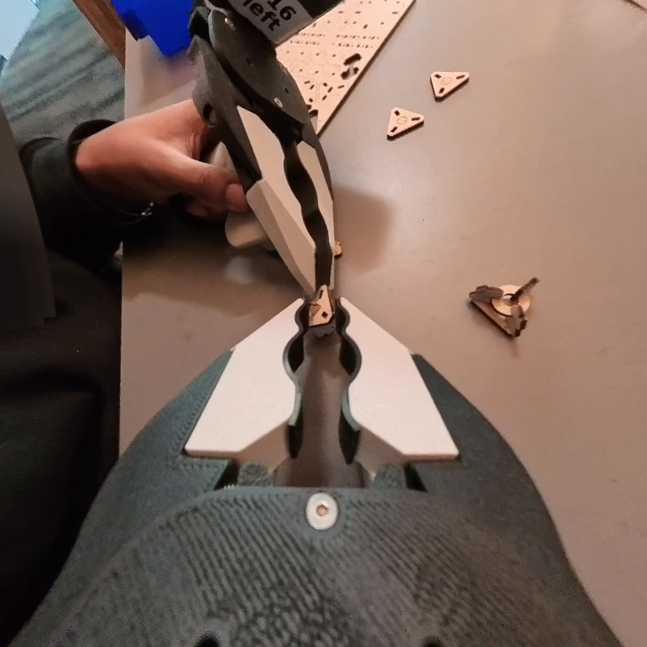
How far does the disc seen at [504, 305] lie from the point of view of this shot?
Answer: 0.143 m
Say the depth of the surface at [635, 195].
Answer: 0.153 m
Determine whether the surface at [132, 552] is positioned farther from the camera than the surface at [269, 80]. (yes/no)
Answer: No
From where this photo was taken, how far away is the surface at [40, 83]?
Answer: 2.389 m
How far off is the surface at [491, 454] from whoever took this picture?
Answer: 0.064 m
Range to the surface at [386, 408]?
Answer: 0.074 m
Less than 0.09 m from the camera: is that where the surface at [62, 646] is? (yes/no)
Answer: Yes
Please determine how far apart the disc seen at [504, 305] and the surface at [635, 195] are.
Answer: 0.103 m
